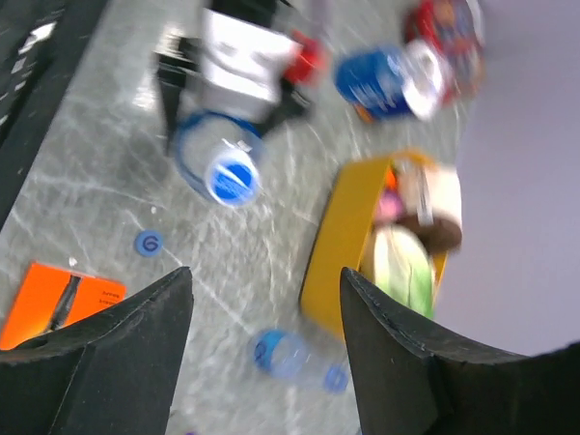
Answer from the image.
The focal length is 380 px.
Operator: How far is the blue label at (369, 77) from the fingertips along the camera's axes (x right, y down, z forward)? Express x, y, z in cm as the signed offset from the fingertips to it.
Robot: (11.1, -19.6, 29.3)
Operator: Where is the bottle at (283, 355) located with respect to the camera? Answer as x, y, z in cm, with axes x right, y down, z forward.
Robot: (0.6, 16.8, 51.0)
